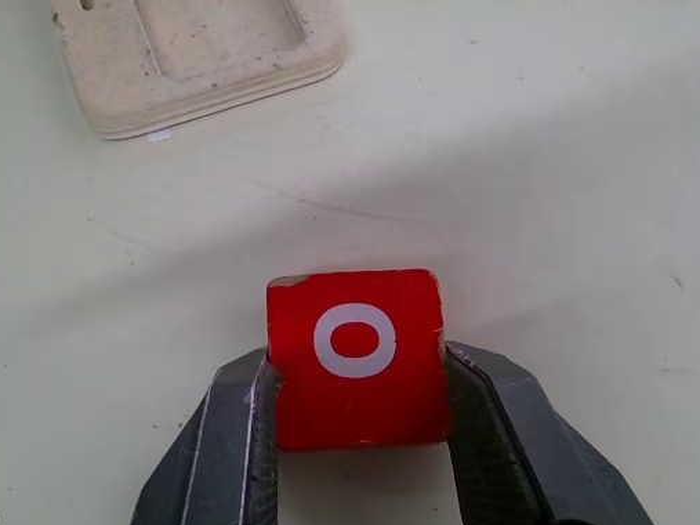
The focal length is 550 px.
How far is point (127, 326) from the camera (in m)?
0.115
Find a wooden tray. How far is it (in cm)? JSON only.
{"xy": [155, 65], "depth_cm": 12.5}
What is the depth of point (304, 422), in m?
0.092
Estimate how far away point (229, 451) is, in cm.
6.8
